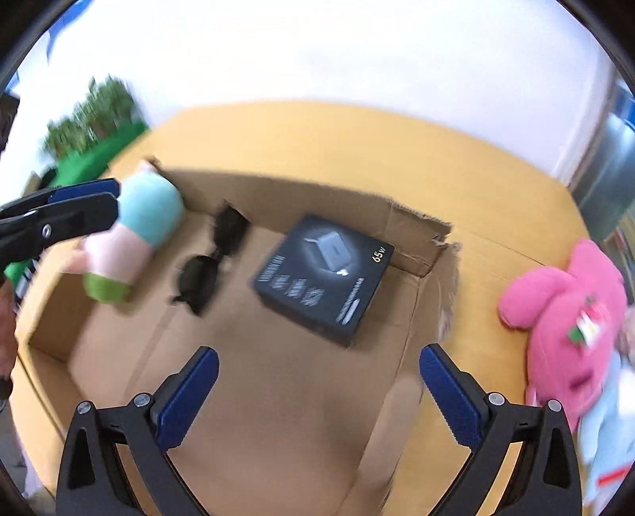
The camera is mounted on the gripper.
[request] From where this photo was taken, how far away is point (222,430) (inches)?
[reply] approximately 7.2 inches
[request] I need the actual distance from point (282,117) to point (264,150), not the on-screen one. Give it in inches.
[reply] approximately 6.7 inches
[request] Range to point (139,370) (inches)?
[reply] approximately 8.3 inches
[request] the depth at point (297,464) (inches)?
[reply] approximately 6.5 inches
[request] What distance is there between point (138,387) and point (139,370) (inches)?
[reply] approximately 0.8 inches
